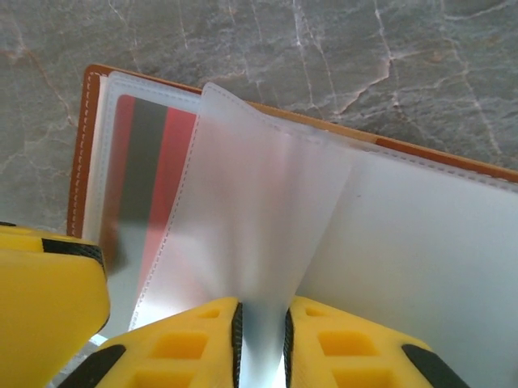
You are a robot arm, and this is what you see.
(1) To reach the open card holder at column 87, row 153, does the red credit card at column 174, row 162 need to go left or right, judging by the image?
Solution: left
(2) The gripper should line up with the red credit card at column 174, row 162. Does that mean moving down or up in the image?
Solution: up
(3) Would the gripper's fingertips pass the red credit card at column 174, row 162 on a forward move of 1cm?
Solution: no
